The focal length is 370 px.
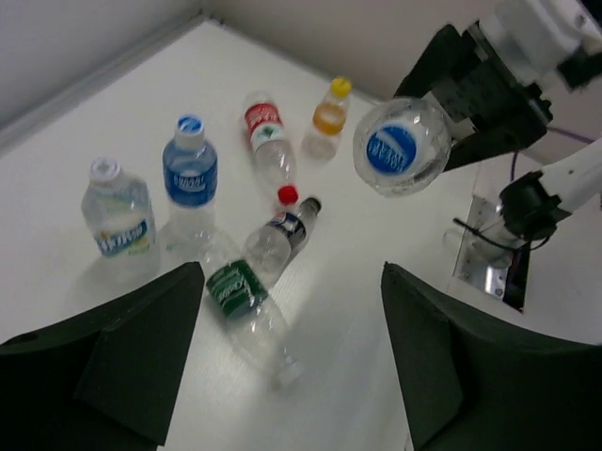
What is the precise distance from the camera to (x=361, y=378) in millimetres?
488

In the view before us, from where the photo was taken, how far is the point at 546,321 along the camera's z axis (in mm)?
597

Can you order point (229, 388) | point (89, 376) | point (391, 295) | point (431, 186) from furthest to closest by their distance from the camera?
point (431, 186)
point (229, 388)
point (391, 295)
point (89, 376)

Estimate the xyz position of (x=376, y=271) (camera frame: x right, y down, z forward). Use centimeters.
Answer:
(11.4, 7.1, 58.1)

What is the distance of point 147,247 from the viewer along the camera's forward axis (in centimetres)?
43.8

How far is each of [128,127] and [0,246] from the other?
265 millimetres

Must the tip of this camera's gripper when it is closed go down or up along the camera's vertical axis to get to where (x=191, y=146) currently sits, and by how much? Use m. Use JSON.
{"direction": "up", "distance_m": 0.104}

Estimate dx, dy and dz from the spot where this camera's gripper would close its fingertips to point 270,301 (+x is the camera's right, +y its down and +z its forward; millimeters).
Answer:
(-40, 86, 360)

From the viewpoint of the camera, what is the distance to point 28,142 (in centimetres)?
57.1

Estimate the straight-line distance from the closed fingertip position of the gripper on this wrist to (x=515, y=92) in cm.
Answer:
19.4

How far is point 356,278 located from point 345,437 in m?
0.216

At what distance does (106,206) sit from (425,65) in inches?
12.54

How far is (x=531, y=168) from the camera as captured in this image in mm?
813

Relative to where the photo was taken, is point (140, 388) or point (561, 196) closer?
point (140, 388)

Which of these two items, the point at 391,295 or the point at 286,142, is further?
the point at 286,142

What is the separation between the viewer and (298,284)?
54.0cm

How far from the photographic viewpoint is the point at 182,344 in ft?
0.426

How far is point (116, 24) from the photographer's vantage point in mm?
705

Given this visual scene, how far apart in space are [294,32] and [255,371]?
28.68 inches

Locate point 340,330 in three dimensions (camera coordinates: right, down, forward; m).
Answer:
(0.050, 0.147, 0.516)

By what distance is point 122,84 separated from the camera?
0.680 metres

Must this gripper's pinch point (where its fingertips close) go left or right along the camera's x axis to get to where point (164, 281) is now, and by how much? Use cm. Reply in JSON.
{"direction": "left", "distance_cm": 4.0}

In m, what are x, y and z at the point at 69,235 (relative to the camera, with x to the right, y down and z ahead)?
(-0.325, 0.013, 0.505)

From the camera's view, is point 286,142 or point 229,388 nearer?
point 229,388

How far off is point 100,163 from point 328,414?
15.16 inches

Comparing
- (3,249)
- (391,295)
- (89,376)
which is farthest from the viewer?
(3,249)

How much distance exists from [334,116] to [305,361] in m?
0.389
